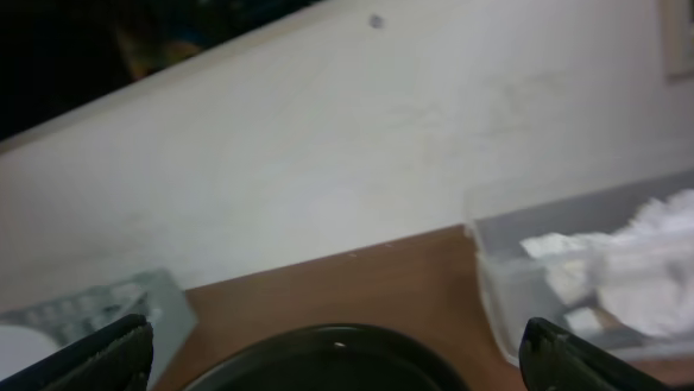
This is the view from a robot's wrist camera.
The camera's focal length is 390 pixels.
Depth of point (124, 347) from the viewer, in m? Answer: The depth is 0.081 metres.
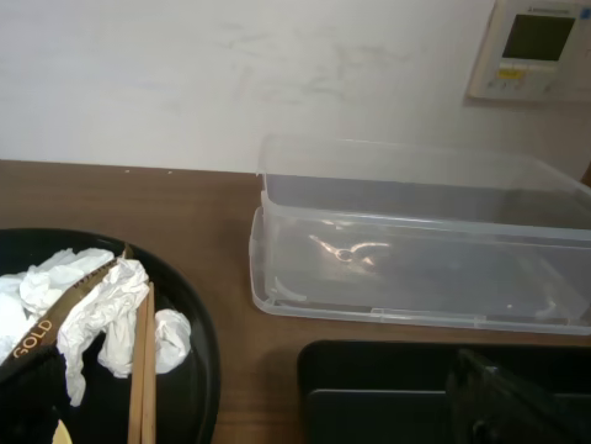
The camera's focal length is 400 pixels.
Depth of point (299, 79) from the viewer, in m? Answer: The depth is 0.578 metres.
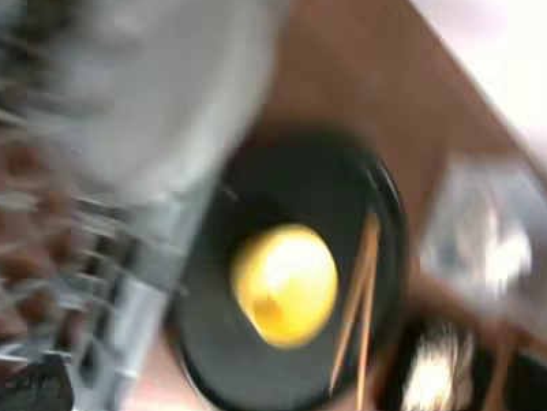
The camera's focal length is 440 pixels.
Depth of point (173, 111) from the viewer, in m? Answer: The depth is 0.333 metres.
